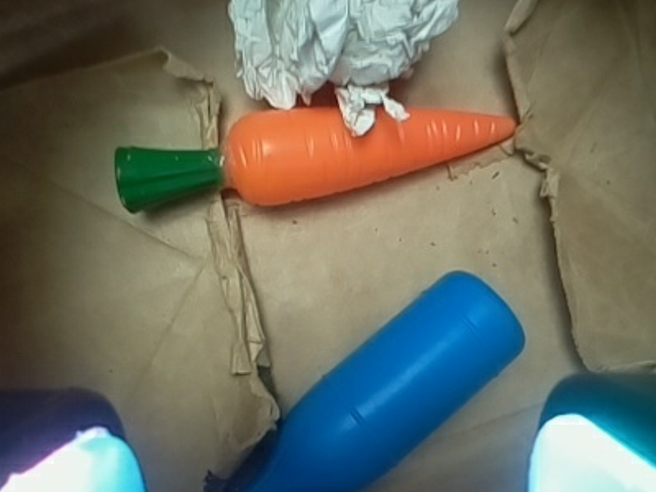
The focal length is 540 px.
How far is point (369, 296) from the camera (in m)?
0.181
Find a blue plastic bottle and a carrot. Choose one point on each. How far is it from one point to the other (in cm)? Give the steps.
Blue plastic bottle: at (387, 396), depth ≈ 15.2 cm
Carrot: at (279, 158), depth ≈ 15.8 cm
Gap in the image plane ≈ 7.4 cm
Depth gap = 15.8 − 15.2 = 0.6 cm
Distance = √(gap in the image plane² + depth gap²) = √(7.4² + 0.6²) = 7.4 cm
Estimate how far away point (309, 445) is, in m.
0.150
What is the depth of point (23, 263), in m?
0.174
